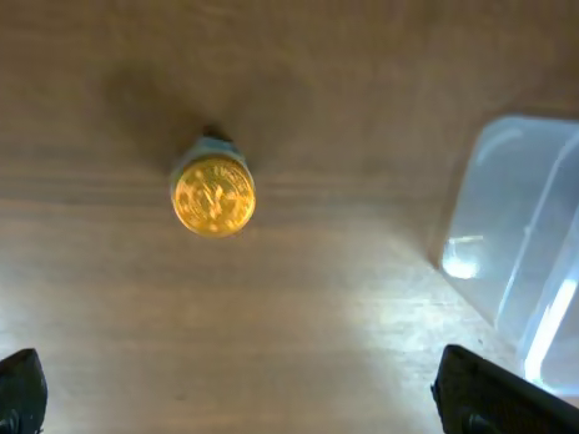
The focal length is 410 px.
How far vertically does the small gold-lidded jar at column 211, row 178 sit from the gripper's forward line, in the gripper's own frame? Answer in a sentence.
Shift 0.3 inches up to line up.
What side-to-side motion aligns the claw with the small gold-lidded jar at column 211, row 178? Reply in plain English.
0.6 inches to the left to line up with the small gold-lidded jar at column 211, row 178.
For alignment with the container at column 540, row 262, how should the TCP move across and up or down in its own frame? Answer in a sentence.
The in-plane displacement from the gripper axis to the container at column 540, row 262 amounts to 5.3 inches to the right and 0.9 inches down.
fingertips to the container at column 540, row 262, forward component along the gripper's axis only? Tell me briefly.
Estimated 3.3 inches.
